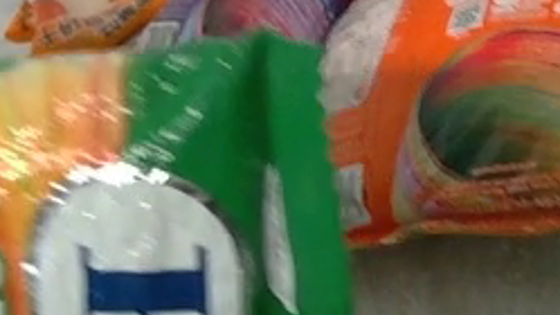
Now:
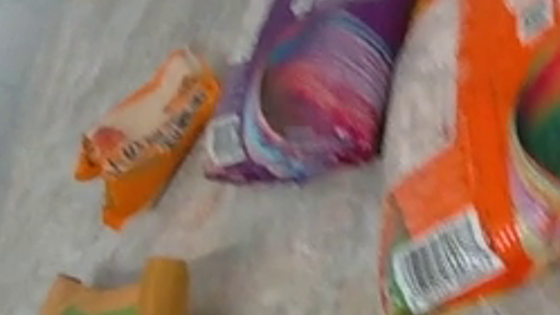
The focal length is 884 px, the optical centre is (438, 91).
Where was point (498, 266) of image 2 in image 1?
[366, 220]
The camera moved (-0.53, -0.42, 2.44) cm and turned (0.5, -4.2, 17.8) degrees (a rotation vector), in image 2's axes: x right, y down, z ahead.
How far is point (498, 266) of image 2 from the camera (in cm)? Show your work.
Match in image 1: (366, 220)
Lens distortion: small
With the camera's turn undone = (366, 220) rotated by (-0.5, 4.2, -17.8) degrees = (474, 233)
Disparity in y = 233 - 266 = -33 px
Pixels from centre = 233 - 91 = 142 px
Depth = (focal length · move down - pixels from centre · move ahead) / disparity = (884 · (-0.42) - 142 · 2.44) / (-33) = (-371.28 - 346.48) / (-33) = -717.76 / (-33) = 21.8 cm
